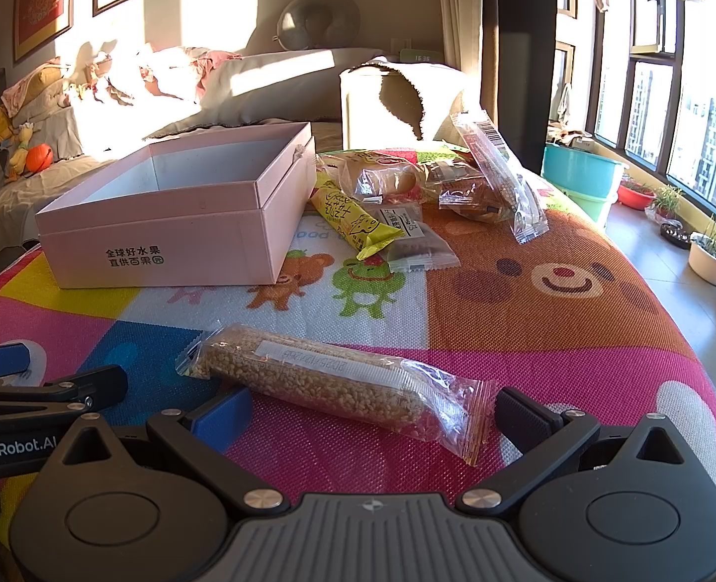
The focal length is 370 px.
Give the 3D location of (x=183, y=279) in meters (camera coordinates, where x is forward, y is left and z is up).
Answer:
(0.228, 0.116, 0.008)

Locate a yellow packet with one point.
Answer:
(353, 220)

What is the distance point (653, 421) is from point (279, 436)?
13.2cm

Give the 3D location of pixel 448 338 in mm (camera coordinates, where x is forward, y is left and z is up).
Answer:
(186, -47, -24)

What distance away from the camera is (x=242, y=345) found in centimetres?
12.9

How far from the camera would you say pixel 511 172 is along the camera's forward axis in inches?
10.67

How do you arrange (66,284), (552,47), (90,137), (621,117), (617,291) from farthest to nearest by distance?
(621,117), (90,137), (552,47), (66,284), (617,291)

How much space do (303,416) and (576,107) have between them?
408.4 centimetres

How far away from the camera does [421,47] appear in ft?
3.860

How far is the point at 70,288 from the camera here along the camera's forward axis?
238 millimetres

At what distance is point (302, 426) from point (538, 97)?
4.305 feet

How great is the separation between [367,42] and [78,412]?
1506mm

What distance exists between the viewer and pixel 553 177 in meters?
1.181

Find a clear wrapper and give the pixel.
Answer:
[327,378]

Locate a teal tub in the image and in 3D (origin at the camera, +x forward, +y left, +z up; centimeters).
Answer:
(581,169), at (109.9, -78.6, 43.7)

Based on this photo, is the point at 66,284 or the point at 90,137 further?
the point at 90,137

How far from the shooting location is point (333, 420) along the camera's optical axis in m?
0.147

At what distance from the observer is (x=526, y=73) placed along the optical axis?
3.268 feet

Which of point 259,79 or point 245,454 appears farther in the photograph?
point 259,79

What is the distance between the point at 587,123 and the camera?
3.019 m

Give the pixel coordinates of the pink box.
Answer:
(168, 215)

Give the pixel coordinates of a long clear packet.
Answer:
[501, 175]
